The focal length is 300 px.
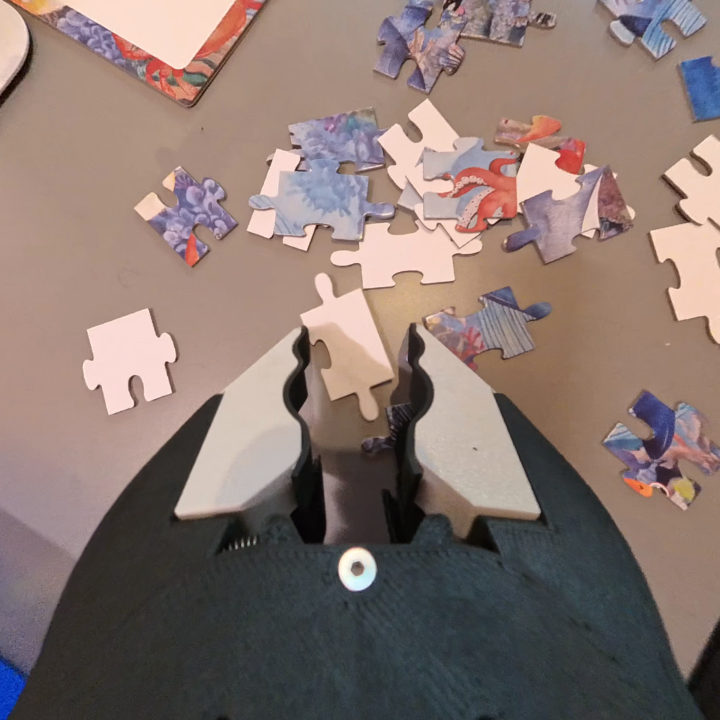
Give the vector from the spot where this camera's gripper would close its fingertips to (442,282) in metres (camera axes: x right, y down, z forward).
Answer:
(0.042, -0.024, 0.004)

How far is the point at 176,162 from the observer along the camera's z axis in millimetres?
166

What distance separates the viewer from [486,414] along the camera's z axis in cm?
8.4

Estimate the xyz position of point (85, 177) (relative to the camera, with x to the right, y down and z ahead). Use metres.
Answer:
(-0.151, -0.100, 0.166)

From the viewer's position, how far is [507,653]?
0.04 metres

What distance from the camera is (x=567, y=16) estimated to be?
0.538 feet

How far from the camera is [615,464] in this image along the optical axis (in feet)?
0.47

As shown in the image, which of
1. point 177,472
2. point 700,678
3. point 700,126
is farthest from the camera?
point 700,126

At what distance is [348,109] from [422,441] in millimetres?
181

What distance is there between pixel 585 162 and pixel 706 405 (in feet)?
0.44

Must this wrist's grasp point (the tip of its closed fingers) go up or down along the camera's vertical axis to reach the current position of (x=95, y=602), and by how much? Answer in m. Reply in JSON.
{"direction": "down", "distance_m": 0.055}

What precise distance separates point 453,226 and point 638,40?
143 millimetres

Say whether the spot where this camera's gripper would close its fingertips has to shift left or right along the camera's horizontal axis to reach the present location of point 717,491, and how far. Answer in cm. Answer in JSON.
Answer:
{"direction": "right", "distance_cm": 16.7}

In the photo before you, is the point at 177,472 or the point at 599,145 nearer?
the point at 177,472

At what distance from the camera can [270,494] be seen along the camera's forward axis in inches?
2.57

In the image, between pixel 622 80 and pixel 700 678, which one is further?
pixel 622 80

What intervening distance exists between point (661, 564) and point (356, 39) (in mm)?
308

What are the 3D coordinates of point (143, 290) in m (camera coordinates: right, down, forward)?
(-0.115, -0.037, 0.160)

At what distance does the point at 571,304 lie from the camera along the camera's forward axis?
152 mm

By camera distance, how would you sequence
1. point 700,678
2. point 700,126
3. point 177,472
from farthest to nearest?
point 700,126, point 700,678, point 177,472

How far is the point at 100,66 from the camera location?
172 millimetres

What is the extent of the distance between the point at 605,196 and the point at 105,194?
263 mm

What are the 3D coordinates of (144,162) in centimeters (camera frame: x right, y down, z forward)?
(-11.8, -10.8, 16.6)

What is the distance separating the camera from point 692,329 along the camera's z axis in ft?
0.49

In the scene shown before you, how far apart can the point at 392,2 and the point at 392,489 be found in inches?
10.35

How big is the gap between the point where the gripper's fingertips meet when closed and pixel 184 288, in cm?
9.6

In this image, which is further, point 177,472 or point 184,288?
point 184,288
